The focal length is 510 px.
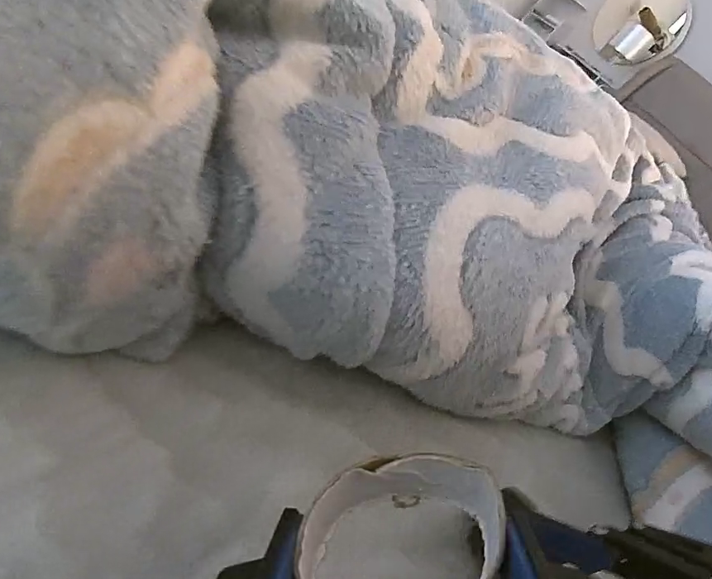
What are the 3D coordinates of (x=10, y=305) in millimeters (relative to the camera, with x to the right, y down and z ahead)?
(-99, -1, 122)

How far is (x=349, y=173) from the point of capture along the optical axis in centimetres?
17.7

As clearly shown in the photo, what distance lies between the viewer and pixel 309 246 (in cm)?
17.1

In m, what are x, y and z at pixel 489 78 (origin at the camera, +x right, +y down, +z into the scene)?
(0.067, -0.115, 0.248)

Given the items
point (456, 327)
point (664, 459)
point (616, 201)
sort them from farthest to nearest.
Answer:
point (616, 201)
point (664, 459)
point (456, 327)

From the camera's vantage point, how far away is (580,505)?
0.274m

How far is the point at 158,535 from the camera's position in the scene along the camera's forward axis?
13.6 cm

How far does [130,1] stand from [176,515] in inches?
5.91

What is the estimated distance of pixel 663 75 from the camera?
5.355 ft

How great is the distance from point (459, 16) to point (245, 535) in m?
0.271

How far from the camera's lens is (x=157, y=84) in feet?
0.379

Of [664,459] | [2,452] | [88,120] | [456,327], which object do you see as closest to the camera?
[88,120]

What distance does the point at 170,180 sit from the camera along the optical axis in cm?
13.1

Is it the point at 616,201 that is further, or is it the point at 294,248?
the point at 616,201

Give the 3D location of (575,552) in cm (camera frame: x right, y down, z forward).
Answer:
(9.3, 10.8, 17.9)

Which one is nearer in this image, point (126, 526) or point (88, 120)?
point (88, 120)

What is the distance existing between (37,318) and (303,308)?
93 mm

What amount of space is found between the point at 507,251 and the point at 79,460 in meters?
0.188

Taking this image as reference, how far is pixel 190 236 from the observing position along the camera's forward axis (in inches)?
5.97

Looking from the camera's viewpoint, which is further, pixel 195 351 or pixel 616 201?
pixel 616 201

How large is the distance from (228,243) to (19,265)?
71 millimetres

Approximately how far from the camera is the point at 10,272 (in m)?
0.111

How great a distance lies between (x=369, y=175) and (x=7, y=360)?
14.5 cm
